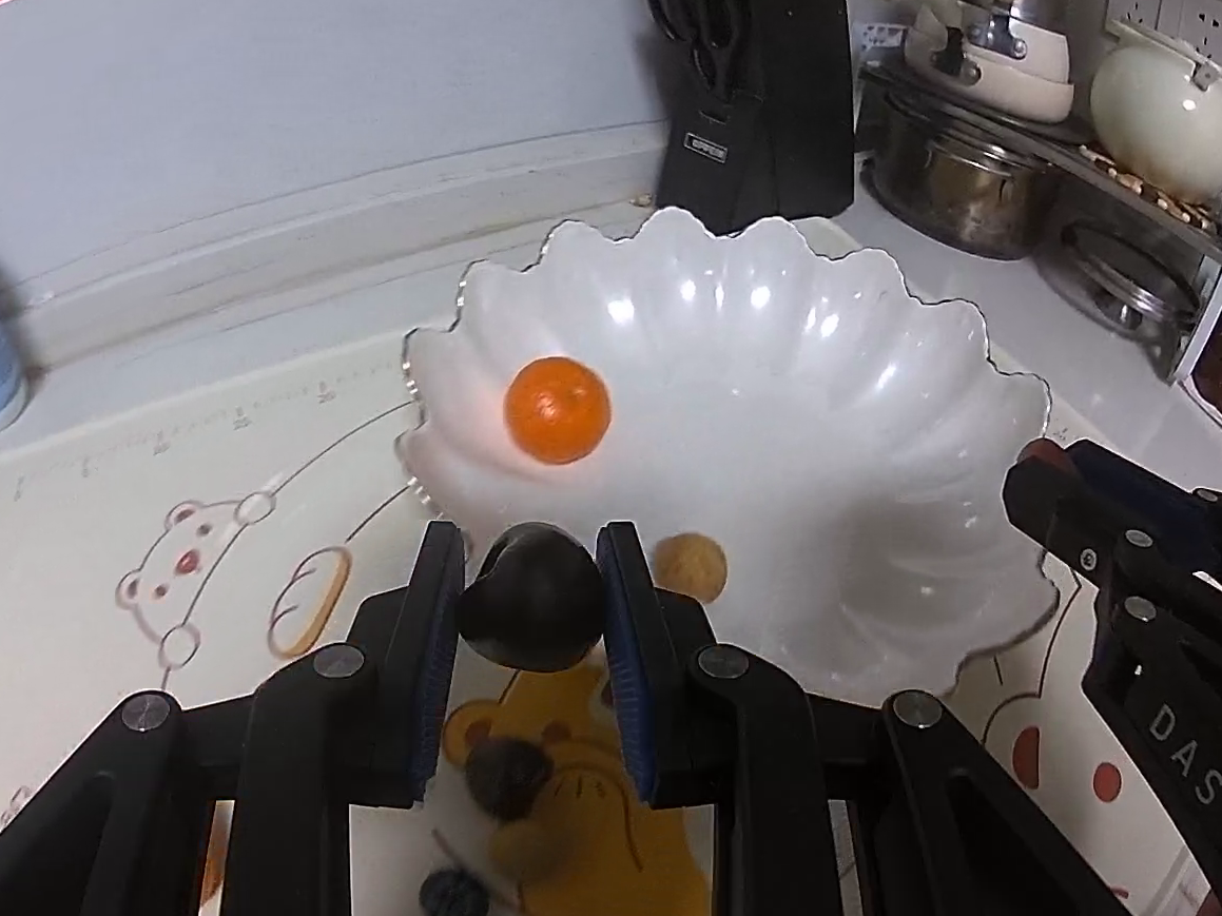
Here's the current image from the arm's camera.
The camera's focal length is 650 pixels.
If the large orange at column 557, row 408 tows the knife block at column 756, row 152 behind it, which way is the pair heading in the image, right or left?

Left

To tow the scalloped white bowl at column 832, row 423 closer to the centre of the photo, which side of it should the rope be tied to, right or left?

Left

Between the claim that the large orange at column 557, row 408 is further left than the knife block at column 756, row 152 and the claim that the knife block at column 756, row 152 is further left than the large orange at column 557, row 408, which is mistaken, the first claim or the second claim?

The second claim

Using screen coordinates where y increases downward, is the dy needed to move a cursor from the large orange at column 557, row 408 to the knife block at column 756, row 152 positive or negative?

Negative

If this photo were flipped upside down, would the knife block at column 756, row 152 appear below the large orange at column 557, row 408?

Yes

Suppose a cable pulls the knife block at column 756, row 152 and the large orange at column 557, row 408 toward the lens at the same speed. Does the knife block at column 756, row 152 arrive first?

No

